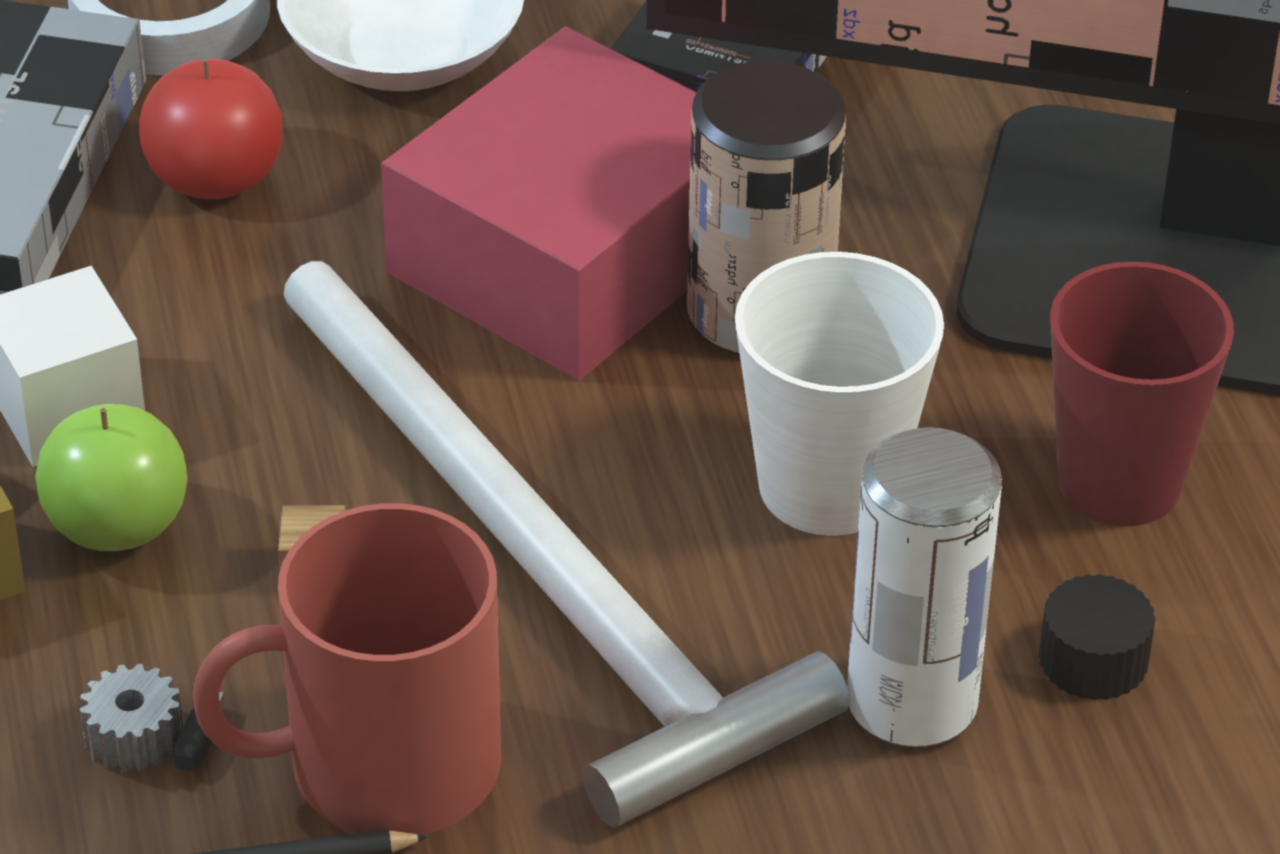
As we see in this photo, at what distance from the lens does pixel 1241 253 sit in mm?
1700

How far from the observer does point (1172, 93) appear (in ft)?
5.403

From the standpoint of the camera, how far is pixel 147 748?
4.853 ft

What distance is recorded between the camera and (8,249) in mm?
1651

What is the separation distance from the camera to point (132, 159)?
69.14 inches

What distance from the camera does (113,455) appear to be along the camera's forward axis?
5.033 feet

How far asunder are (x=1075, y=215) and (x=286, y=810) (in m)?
0.488

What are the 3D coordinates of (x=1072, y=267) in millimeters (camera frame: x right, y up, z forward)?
(196, 72, 1692)

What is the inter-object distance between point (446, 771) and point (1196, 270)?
45.8cm

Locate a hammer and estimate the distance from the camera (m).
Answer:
(574, 580), 1.528 m

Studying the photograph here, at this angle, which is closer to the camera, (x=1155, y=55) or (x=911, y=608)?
(x=911, y=608)

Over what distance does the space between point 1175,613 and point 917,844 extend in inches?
6.65

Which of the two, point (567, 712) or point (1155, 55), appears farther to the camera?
point (1155, 55)

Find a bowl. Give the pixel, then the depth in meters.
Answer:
(399,37), 1.818 meters

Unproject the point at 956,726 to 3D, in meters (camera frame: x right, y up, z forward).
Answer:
(0.126, -0.119, 1.491)

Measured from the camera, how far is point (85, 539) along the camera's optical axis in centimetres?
154.7

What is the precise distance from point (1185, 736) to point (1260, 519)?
0.430 feet

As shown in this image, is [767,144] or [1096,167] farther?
[1096,167]

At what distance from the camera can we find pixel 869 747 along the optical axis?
58.91 inches
